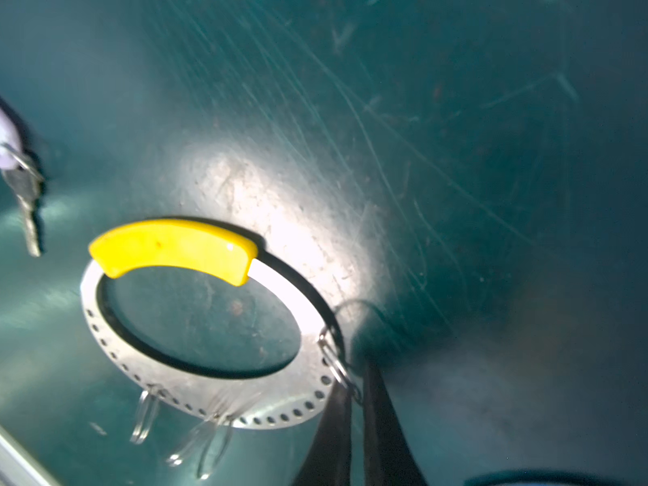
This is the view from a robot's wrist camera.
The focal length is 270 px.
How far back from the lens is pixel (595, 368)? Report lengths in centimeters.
approx. 6.7 cm
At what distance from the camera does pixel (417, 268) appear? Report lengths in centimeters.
approx. 7.7 cm
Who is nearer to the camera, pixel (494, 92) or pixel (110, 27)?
pixel (494, 92)
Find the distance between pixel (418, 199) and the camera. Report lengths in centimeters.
approx. 7.0 cm
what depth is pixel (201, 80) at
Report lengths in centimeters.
approx. 8.3 cm
